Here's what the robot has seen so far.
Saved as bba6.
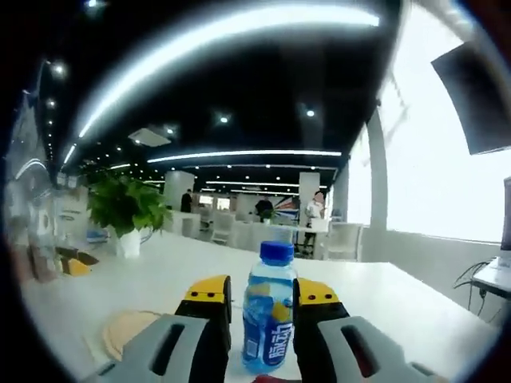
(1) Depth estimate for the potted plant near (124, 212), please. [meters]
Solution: 0.42 meters
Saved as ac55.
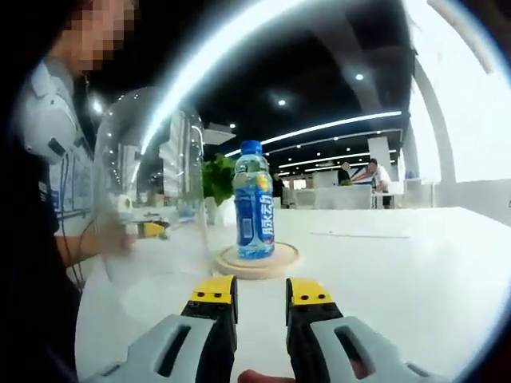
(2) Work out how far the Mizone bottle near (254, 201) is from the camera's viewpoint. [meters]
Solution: 0.28 meters
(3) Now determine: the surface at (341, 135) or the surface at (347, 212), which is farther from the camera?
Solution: The surface at (341, 135)
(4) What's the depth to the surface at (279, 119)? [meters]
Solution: 3.59 meters
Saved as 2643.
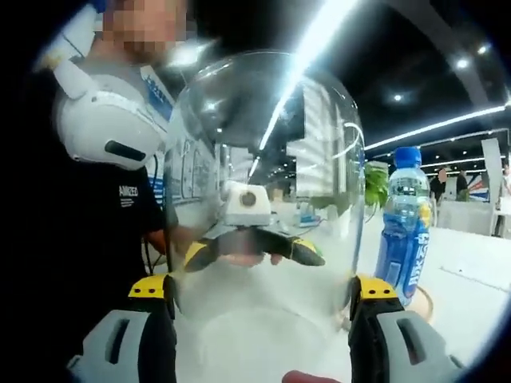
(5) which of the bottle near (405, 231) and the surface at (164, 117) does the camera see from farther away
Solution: The surface at (164, 117)
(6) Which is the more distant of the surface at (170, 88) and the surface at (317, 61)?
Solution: The surface at (170, 88)
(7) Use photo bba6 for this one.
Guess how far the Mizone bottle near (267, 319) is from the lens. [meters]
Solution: 0.16 meters
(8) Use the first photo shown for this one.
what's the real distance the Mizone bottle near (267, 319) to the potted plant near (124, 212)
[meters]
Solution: 0.55 meters
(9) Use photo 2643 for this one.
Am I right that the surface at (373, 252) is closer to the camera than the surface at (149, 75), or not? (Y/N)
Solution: Y
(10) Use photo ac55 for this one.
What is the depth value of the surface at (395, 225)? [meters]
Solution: 0.43 meters
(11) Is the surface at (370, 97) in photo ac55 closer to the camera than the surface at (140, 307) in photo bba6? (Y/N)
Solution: N
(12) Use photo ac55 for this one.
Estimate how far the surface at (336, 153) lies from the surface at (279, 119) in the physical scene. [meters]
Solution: 2.59 meters
